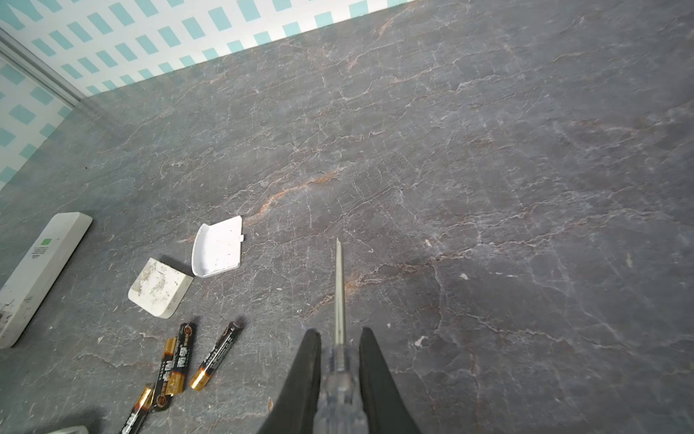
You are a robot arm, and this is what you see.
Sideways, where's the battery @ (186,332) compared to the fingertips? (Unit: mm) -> Left by 120 millimetres.
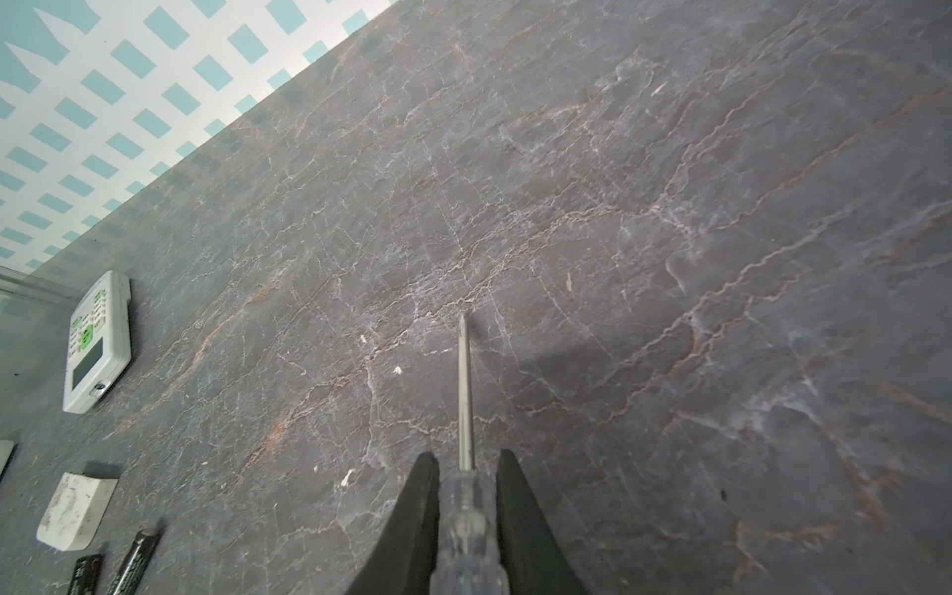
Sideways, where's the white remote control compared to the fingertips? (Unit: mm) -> Left by 297 millimetres.
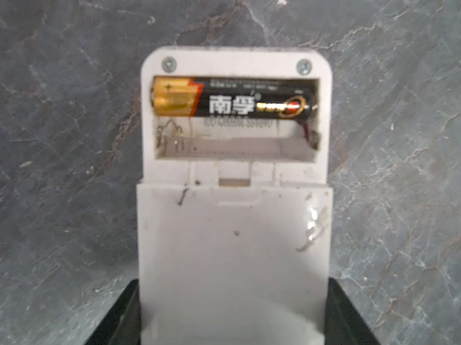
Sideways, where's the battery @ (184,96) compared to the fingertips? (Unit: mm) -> Left by 11 millimetres.
